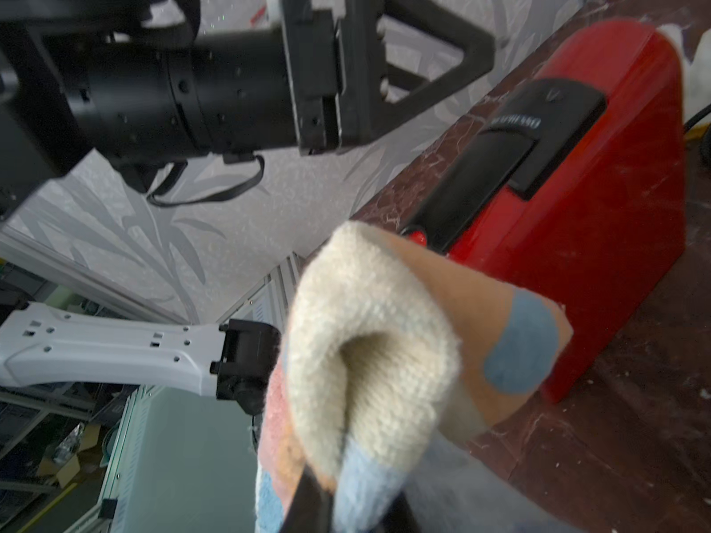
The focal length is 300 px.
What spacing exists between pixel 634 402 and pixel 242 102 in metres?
0.34

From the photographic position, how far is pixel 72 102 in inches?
5.42

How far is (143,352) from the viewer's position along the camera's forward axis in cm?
28.6

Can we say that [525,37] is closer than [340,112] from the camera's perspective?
No

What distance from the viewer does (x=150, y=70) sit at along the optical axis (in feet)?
0.46

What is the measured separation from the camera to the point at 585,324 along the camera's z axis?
0.797ft

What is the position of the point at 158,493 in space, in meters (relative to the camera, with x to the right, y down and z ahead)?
(-0.345, 0.370, 0.509)

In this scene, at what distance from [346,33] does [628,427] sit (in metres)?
0.32

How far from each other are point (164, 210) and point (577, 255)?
619 millimetres

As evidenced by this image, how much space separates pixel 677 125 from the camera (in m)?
0.20

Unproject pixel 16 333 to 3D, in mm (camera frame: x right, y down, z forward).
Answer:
(-296, 54, 251)

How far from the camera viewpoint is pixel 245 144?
16.6 centimetres

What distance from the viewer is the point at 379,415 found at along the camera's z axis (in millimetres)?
61

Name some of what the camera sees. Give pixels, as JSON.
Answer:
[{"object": "pastel spotted cloth", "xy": [372, 350]}]

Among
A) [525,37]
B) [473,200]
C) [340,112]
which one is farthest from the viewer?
[525,37]

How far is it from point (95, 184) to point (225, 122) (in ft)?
1.67

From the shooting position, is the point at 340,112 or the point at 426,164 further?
the point at 426,164

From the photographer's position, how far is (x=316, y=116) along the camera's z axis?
5.33 inches
